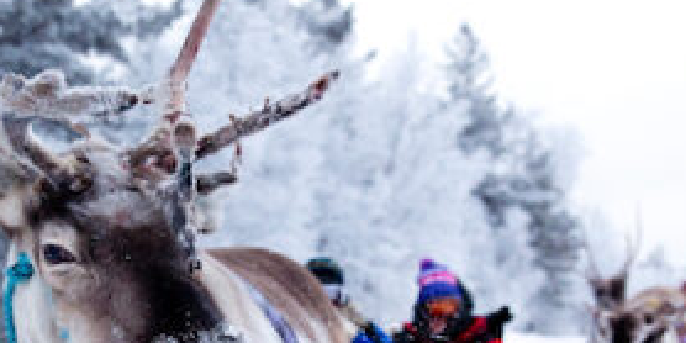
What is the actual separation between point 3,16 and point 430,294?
11.0m

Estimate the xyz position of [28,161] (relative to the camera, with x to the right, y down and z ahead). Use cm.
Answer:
(-72, -2, 183)

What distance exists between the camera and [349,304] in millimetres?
5923

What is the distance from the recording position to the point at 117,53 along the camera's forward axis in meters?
14.9

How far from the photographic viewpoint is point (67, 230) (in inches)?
71.1

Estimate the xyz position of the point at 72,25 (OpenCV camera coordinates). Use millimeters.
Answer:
(-4738, -2515, 14319)

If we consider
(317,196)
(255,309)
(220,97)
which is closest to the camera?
(255,309)

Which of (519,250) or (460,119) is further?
(519,250)

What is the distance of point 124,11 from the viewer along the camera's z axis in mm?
15139

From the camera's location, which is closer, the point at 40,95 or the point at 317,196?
the point at 40,95

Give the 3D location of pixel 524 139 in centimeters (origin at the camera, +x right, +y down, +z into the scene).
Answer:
(823, -138, 3614)

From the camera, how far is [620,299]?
703cm

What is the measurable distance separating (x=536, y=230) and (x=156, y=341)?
109 feet

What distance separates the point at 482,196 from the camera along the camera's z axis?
31810mm

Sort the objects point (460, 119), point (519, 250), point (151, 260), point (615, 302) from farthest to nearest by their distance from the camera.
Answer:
point (519, 250), point (460, 119), point (615, 302), point (151, 260)

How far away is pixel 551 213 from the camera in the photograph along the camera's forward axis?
33757 mm

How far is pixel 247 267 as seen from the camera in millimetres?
3483

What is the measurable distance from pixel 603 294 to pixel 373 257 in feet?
42.6

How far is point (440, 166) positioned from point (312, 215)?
5907 mm

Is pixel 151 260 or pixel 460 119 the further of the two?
pixel 460 119

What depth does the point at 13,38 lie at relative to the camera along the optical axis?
1400 cm

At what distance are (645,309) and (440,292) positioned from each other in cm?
191

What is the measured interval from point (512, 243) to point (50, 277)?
1198 inches
